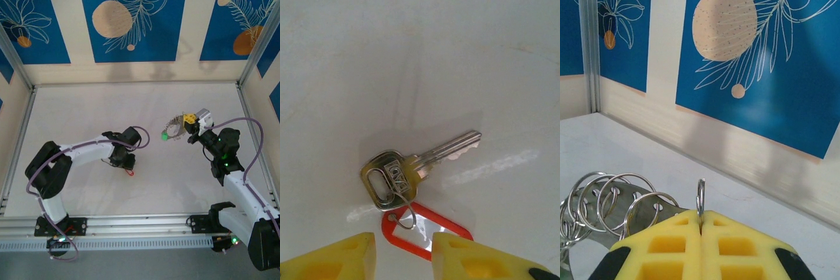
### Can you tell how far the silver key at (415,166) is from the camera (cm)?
10.5 cm.

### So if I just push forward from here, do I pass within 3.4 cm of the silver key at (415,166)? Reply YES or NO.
YES.

